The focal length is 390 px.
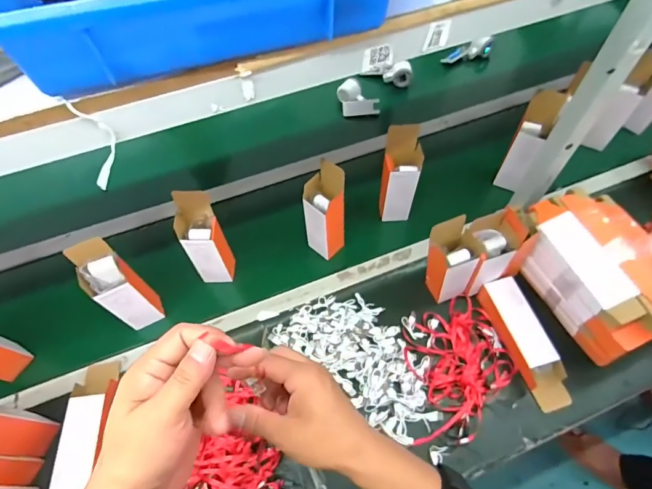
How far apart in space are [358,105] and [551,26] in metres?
0.668

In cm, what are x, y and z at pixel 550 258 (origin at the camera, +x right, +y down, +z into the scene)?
(41.7, 2.7, 72.5)

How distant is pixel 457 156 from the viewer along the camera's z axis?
1.211 meters

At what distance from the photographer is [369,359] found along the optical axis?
0.766 m

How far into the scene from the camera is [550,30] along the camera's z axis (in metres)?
1.212

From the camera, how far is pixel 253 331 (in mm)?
821

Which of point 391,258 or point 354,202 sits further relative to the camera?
point 354,202

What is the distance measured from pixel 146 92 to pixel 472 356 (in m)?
0.697

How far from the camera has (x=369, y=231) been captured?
1267 mm

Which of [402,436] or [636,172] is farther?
[636,172]

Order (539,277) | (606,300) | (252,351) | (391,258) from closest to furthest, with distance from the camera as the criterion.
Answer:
(252,351), (606,300), (539,277), (391,258)

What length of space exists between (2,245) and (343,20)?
1.154 meters

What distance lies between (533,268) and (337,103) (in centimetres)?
77.1

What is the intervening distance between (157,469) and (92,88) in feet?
1.077

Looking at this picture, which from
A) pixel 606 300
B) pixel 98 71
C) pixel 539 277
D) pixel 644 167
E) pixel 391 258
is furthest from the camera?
pixel 644 167

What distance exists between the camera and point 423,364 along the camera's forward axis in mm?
764

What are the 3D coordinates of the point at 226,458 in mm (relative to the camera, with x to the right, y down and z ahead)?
(-165, 357, 659)

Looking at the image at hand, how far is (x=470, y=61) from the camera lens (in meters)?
1.275

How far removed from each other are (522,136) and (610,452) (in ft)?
3.774

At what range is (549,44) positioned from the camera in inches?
47.92

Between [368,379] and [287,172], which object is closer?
[368,379]

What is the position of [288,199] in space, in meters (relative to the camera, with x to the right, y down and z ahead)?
(-0.098, -0.118, 1.030)

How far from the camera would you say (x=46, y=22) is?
29.6 cm
